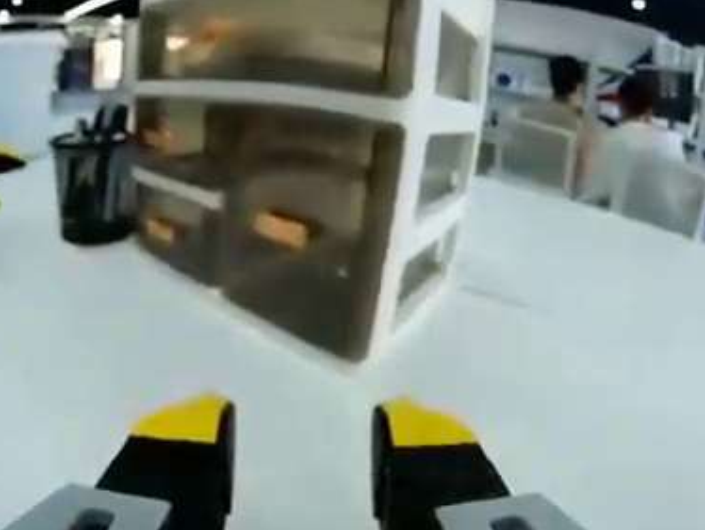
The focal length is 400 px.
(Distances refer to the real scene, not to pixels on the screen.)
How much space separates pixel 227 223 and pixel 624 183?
156.3 cm

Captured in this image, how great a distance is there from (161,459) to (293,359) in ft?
0.51

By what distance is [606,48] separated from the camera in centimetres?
336.0

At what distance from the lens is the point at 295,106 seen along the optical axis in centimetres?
18.7

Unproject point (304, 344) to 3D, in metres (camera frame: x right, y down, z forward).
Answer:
(-0.028, 0.047, 0.234)

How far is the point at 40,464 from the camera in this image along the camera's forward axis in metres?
0.12

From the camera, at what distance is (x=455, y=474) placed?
0.08 m

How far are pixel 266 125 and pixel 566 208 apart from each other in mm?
743

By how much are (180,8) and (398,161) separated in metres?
0.18

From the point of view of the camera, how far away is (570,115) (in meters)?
1.69

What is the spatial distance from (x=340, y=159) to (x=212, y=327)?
0.451 feet

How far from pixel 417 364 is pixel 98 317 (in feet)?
0.68

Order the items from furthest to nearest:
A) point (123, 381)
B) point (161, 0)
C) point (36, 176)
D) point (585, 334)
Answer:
point (36, 176)
point (585, 334)
point (161, 0)
point (123, 381)

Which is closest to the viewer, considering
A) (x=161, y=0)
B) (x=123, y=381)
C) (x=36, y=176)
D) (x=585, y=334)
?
(x=123, y=381)

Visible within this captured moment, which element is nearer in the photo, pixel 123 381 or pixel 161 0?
pixel 123 381

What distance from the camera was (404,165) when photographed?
0.560 ft

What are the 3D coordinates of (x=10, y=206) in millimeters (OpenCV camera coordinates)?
(-423, -60, 360)

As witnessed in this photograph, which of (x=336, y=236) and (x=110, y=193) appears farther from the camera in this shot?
(x=110, y=193)

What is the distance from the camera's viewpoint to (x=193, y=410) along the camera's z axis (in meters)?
0.09

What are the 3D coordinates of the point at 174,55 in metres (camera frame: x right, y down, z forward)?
(-0.117, -0.138, 0.220)

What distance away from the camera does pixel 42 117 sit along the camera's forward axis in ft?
1.80

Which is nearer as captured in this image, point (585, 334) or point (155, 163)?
point (155, 163)

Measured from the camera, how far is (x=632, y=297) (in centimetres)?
36.8
